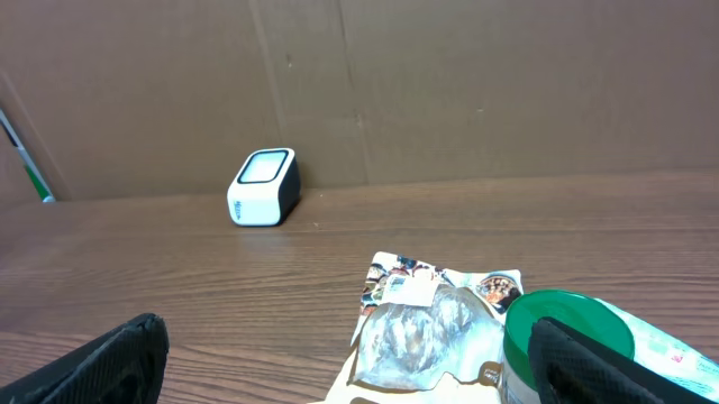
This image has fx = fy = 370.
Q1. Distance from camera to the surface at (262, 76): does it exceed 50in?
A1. Nope

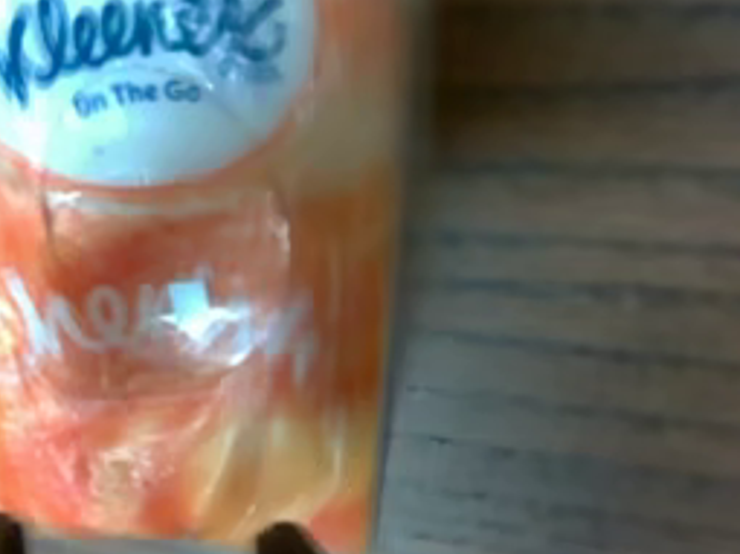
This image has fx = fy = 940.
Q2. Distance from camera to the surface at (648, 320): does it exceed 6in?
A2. Nope

